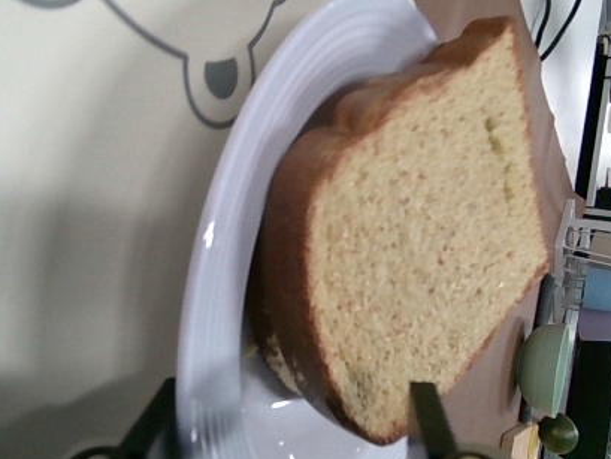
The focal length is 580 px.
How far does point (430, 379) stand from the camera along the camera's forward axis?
21.2 cm

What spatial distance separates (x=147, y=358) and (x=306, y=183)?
7.1 centimetres

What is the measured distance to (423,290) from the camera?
0.654ft

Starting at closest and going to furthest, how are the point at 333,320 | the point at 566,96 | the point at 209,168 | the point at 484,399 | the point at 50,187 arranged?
the point at 50,187, the point at 333,320, the point at 209,168, the point at 484,399, the point at 566,96

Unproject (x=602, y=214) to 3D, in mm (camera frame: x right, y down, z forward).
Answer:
(618, -31, 1166)

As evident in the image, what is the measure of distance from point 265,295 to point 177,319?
3.2 cm

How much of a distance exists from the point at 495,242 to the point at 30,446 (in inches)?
6.87

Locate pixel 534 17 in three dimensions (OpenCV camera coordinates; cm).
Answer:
(25.7, -23.9, 62.9)

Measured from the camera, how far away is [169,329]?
0.181m

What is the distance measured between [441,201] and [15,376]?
135 mm

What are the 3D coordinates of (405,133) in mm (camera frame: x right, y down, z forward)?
(31, -29, 175)

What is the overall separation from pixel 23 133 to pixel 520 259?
0.204 metres

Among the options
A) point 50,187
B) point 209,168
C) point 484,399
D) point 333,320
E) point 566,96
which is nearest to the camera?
point 50,187

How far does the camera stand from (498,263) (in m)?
0.238

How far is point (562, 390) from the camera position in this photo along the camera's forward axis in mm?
806

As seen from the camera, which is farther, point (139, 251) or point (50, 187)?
point (139, 251)

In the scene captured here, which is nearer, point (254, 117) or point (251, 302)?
point (254, 117)

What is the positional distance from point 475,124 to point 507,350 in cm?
58.8

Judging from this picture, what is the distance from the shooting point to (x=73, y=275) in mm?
148

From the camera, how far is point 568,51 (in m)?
0.914

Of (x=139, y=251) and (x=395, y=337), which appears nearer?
(x=139, y=251)

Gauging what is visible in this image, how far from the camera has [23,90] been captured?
12.9cm

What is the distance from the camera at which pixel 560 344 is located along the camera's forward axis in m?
0.784
